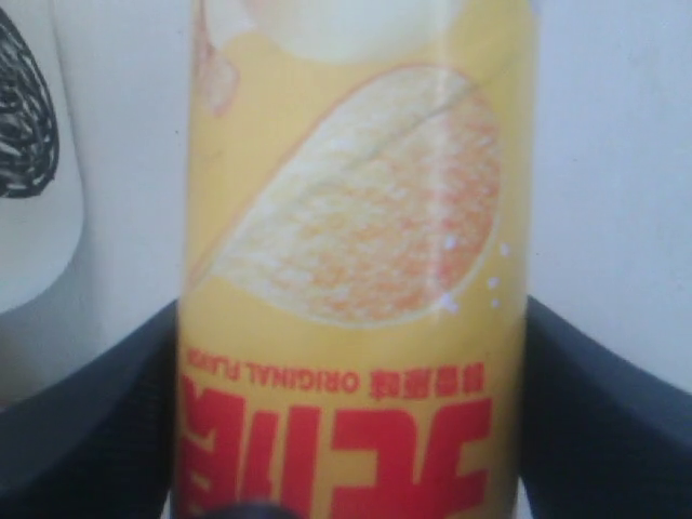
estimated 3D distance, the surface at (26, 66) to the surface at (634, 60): 8.4 inches
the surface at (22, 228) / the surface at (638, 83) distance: 8.5 inches
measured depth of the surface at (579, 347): 3.7 inches
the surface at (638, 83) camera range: 7.2 inches
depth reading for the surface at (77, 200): 8.4 inches
